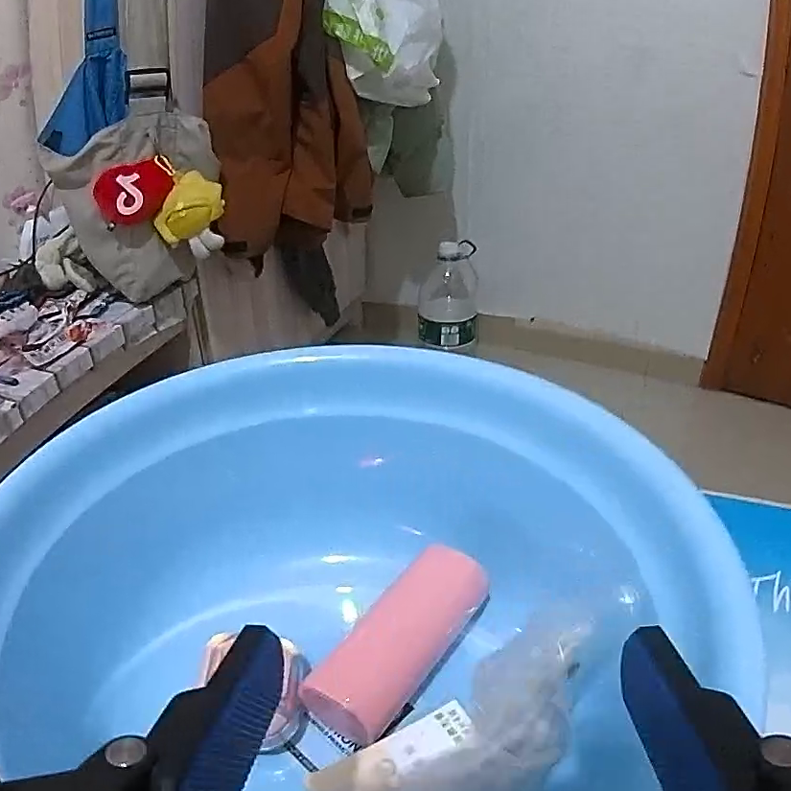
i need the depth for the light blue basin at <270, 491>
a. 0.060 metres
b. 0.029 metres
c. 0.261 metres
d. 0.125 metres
c
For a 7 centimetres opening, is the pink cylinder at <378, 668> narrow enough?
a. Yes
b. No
a
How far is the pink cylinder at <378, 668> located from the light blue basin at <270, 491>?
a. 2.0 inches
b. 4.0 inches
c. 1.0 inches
b
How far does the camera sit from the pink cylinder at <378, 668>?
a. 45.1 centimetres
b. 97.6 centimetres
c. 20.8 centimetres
c
